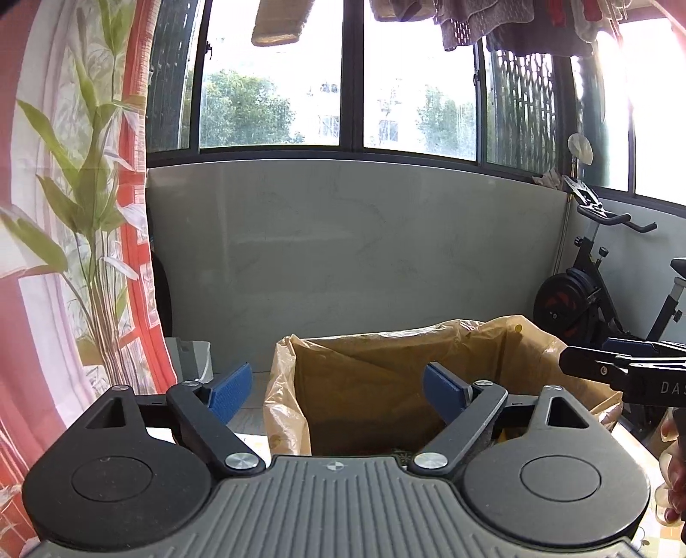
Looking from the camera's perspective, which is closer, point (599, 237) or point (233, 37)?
point (233, 37)

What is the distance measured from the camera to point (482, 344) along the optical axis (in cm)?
35.6

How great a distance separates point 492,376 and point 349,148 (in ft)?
4.24

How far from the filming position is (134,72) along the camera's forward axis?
431 mm

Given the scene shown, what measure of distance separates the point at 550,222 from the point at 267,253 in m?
1.59

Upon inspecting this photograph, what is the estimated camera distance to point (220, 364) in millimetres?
1450

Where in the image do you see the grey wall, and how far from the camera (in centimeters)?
(343, 241), 137.5 centimeters

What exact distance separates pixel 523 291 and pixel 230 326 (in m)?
1.62

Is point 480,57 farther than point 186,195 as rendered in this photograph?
Yes

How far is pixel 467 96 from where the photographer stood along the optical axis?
1.40 m

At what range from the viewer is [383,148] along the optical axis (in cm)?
142.3

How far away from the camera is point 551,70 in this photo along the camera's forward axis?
1.47m

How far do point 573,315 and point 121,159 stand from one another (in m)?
1.84

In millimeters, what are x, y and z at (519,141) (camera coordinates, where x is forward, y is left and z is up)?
(1576, -1126, 915)

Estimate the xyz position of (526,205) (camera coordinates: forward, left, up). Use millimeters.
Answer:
(1499, -1053, 468)

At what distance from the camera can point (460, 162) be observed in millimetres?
1485

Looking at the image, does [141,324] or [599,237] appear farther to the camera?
[599,237]

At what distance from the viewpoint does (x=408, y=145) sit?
4.724ft
